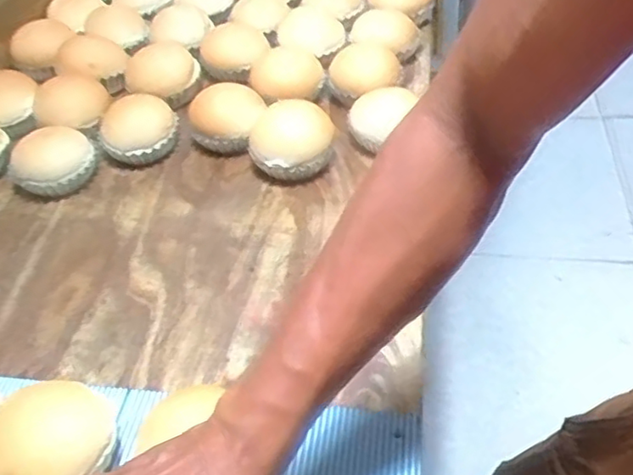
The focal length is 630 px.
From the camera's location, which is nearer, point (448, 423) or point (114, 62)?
point (114, 62)

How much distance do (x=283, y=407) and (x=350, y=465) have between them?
14.7 centimetres

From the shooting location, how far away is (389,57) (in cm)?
83.4

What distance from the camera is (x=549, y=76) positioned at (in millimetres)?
293

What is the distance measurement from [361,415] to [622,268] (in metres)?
1.207

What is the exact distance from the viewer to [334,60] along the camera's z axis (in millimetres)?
811

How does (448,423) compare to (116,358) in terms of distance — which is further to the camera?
(448,423)

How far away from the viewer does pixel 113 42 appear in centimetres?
87.0

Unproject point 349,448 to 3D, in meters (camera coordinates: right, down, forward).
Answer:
(0.025, 0.160, 0.483)

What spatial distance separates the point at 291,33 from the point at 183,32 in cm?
14.7

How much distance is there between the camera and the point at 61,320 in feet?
1.985

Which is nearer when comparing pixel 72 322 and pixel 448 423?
pixel 72 322

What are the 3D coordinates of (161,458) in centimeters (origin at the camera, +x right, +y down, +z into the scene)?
(-9.1, 12.9, 37.1)

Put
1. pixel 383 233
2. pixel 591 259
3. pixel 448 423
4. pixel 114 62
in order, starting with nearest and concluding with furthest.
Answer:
1. pixel 383 233
2. pixel 114 62
3. pixel 448 423
4. pixel 591 259

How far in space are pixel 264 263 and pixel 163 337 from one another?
0.122 m

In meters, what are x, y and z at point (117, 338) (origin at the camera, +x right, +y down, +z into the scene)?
(-0.183, 0.093, 0.585)

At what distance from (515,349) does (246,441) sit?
1.217 m

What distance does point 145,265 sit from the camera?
2.122ft

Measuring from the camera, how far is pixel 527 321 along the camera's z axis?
4.872 feet

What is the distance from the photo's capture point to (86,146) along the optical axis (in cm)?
74.6

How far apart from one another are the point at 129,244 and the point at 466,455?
2.884ft

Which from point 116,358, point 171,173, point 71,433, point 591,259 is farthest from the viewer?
point 591,259

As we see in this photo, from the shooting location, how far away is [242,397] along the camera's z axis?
0.372 metres
